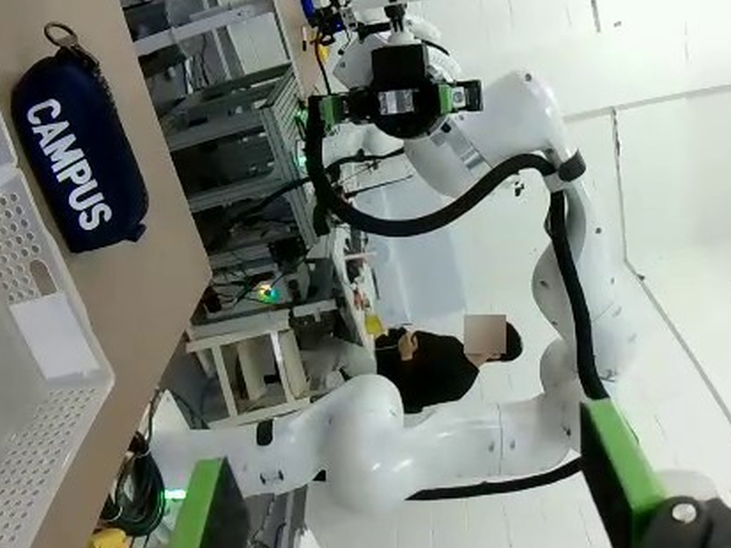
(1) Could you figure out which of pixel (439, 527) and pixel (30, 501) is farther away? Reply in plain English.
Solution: Pixel (439, 527) is further.
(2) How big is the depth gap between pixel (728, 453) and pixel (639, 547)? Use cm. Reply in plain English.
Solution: Estimated 284 centimeters.
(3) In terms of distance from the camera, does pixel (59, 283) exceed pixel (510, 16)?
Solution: no
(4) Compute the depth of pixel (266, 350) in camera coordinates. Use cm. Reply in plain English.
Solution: It's roughly 343 centimeters from the lens.
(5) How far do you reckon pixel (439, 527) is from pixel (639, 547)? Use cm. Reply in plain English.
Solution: roughly 324 centimeters
